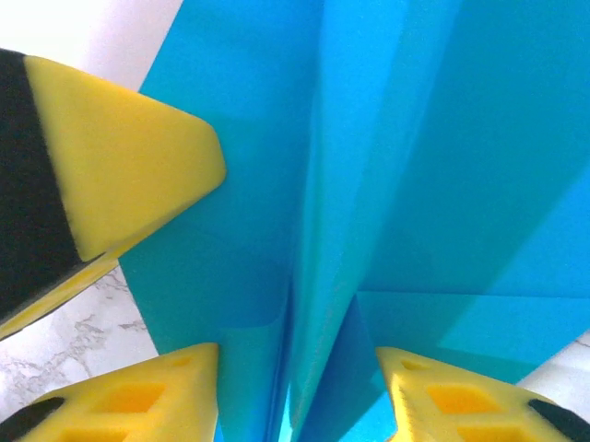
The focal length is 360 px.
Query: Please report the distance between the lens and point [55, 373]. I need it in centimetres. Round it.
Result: 16 centimetres
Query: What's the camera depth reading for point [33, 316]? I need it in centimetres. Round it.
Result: 7 centimetres
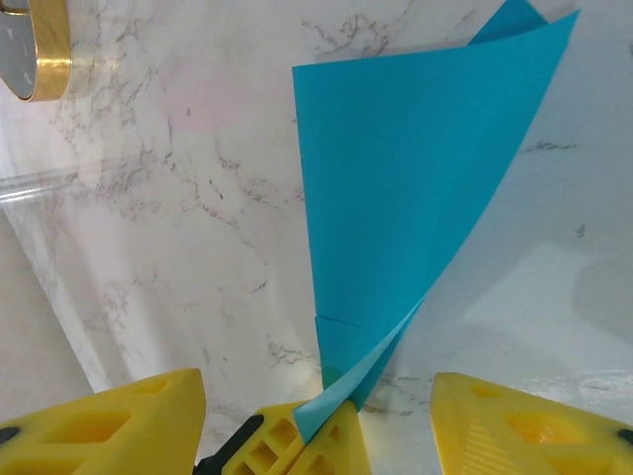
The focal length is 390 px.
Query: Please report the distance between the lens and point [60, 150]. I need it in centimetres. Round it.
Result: 35 centimetres
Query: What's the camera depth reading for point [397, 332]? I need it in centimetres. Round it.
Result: 15 centimetres
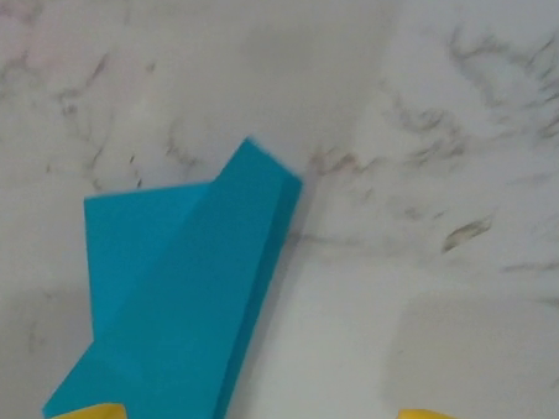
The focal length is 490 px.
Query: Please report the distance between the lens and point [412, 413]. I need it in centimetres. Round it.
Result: 8 centimetres
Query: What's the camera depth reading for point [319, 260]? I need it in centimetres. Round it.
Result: 16 centimetres
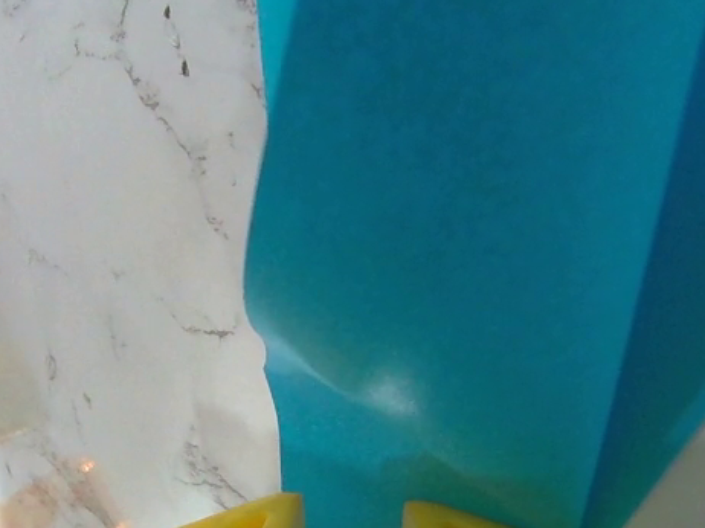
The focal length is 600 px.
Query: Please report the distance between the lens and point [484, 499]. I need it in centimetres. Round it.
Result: 8 centimetres
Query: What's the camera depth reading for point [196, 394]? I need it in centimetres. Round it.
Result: 13 centimetres
